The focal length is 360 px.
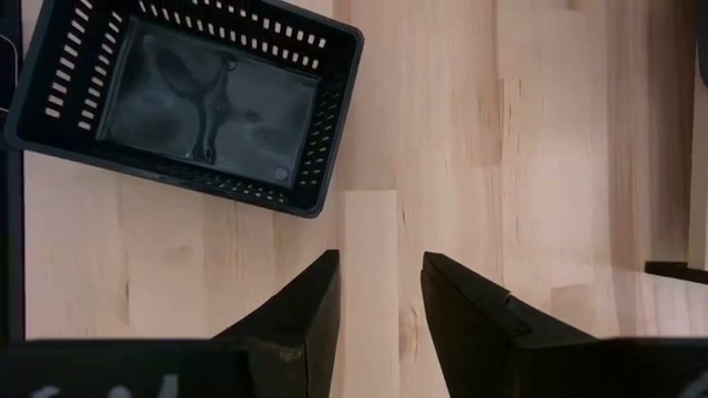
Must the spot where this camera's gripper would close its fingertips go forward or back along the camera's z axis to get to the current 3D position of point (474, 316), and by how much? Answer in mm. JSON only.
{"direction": "back", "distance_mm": 34}

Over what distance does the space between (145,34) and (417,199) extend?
0.718 feet

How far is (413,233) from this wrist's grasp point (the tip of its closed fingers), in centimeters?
17.3

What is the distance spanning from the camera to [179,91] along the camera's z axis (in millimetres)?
236

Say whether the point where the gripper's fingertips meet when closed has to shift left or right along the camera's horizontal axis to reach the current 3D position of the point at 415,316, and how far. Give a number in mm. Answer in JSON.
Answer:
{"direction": "right", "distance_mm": 40}

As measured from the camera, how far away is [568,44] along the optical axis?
1.033ft

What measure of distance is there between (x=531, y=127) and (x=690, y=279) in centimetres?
18.7

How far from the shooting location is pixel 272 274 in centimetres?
25.3

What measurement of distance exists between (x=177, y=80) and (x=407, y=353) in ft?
0.84

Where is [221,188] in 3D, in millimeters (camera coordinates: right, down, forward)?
(-68, -6, 190)

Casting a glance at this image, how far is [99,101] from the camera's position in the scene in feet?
0.72

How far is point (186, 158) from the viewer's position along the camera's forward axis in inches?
9.36

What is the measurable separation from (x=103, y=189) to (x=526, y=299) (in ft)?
1.08

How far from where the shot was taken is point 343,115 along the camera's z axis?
0.21 meters

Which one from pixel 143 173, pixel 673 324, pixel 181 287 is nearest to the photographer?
pixel 143 173

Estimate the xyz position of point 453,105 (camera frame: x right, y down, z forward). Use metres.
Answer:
(0.082, -0.076, 0.287)

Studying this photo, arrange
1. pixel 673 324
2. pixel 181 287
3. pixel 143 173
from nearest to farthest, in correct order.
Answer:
pixel 143 173 → pixel 181 287 → pixel 673 324

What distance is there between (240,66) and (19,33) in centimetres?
12.7

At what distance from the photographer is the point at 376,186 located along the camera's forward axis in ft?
0.89

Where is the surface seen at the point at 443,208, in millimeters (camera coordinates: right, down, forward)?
(73, 6, 284)

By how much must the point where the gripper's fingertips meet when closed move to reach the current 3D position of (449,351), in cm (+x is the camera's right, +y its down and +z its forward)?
(1.4, 1.9, -2.0)

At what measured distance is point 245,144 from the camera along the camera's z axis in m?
0.25

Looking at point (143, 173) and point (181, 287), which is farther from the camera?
point (181, 287)

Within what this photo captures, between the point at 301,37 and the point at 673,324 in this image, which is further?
the point at 673,324

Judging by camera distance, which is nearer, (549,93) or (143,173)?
(143,173)

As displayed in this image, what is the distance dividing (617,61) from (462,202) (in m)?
0.21

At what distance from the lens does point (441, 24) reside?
0.28m
